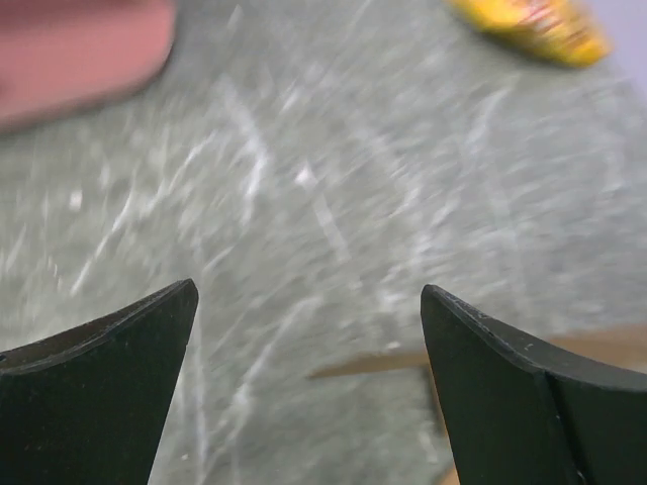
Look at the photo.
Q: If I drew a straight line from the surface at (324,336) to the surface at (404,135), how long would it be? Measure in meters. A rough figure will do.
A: About 0.23 meters.
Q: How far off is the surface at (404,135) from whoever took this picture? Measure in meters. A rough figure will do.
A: About 0.41 meters.
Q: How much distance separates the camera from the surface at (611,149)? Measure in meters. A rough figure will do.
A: About 0.52 meters.
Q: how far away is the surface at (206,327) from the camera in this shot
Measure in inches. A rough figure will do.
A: About 11 inches.
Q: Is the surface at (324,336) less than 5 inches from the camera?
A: Nope.
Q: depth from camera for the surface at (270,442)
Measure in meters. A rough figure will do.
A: About 0.26 meters.
